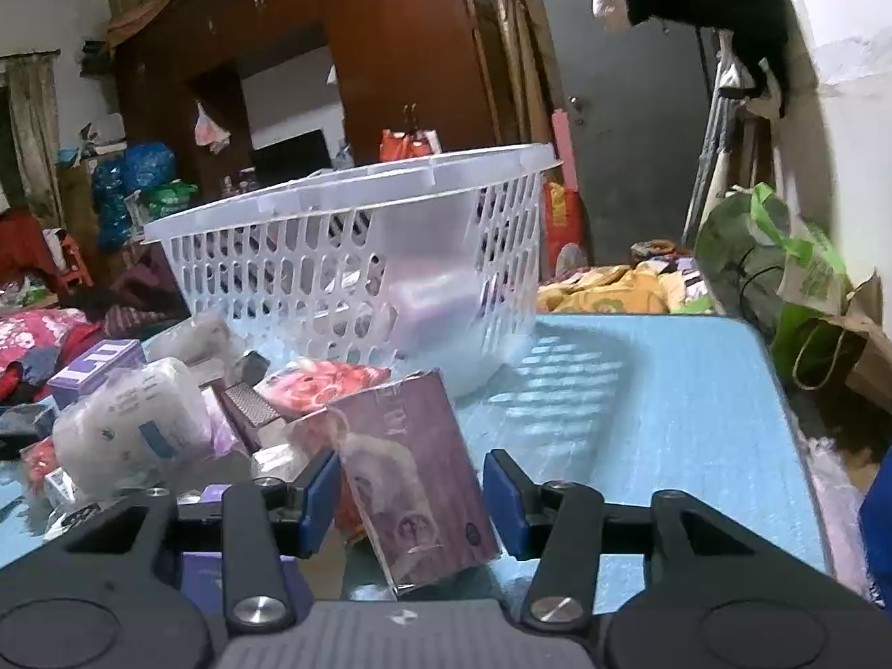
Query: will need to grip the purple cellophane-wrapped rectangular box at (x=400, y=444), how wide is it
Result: 3.3cm
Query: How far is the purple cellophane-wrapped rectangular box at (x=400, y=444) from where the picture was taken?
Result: 13.5cm
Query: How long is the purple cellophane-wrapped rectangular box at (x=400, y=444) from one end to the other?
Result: 5.6cm
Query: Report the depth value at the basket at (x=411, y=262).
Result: 24.7cm
